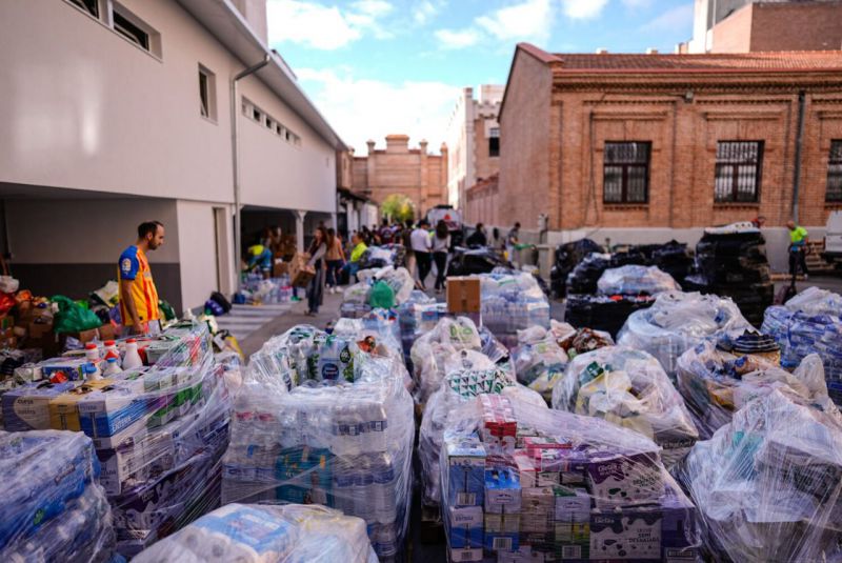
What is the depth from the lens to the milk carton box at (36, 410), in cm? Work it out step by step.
Opposite edges: (3, 394), (68, 390)
Real size across the line of sight ≈ 32.5 cm
Apparent size = √((68 - 3)² + (394 - 390)²) = 65 px
Focal length ≈ 510 px
Depth = focal length × real size / apparent size = 510 × 32.5 / 65 = 255.0 cm
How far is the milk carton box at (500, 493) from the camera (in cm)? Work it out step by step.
Opposite edges: (502, 467), (502, 513)
Real size across the line of sight ≈ 22.4 cm
Apparent size = 513 - 467 = 46 px
Depth = focal length × real size / apparent size = 510 × 22.4 / 46 = 248.3 cm
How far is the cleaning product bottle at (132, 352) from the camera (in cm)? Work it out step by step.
Opposite edges: (127, 339), (135, 368)
Real size across the line of sight ≈ 19.6 cm
Apparent size = √((135 - 127)² + (368 - 339)²) = 30 px
Depth = focal length × real size / apparent size = 510 × 19.6 / 30 = 333.2 cm
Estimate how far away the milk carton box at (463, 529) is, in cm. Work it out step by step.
Opposite edges: (466, 506), (466, 548)
Real size across the line of sight ≈ 20.5 cm
Apparent size = 548 - 506 = 42 px
Depth = focal length × real size / apparent size = 510 × 20.5 / 42 = 248.9 cm
